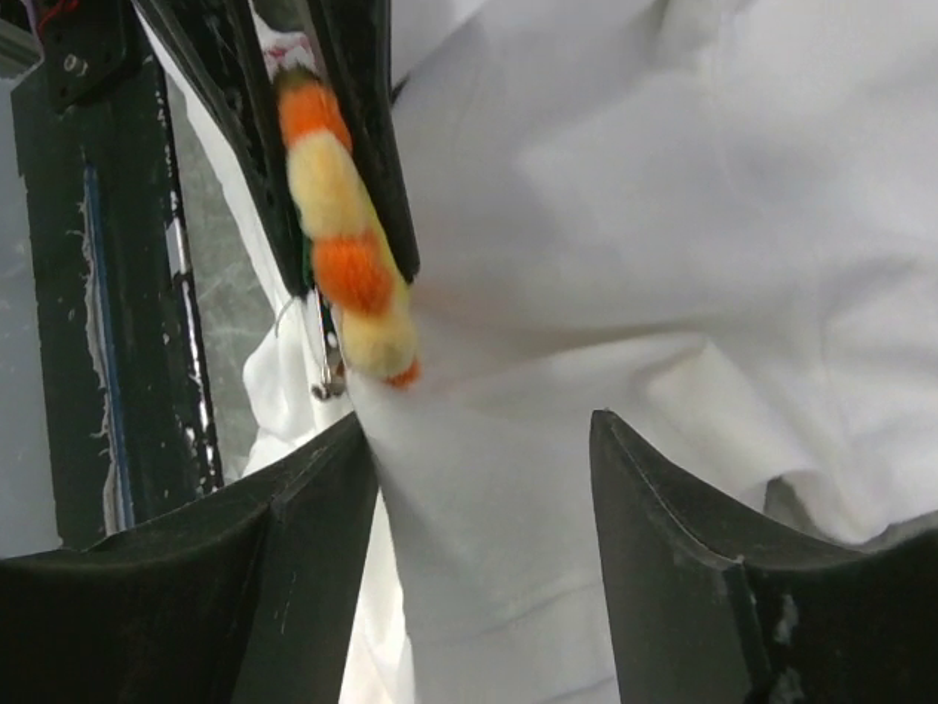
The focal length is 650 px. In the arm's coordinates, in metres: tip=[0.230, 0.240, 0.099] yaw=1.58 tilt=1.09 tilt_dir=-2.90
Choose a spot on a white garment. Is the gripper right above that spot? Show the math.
White garment: at (769, 202)
Going straight down, the gripper lands at: (558, 432)
Gap right in the picture ≈ 0.064 m
Gap up in the picture ≈ 0.072 m
Picture right, in the arm's axes = (cos(yaw), sin(yaw)) = (cos(1.58), sin(1.58)) = (-0.009, 1.000)
Picture up, in the arm's axes = (-sin(yaw), cos(yaw)) = (-1.000, -0.009)
Move = gap right * picture right + gap up * picture up = 0.064 * (-0.009, 1.000) + 0.072 * (-1.000, -0.009) = (-0.073, 0.063) m
Target = tip + move = (0.230, 0.240) + (-0.073, 0.063) = (0.157, 0.303) m
Distance to move = sqrt((-0.073)^2 + 0.063^2) = 0.096 m
Lined up (within 0.02 m)? 0.096 >= 0.02, so no
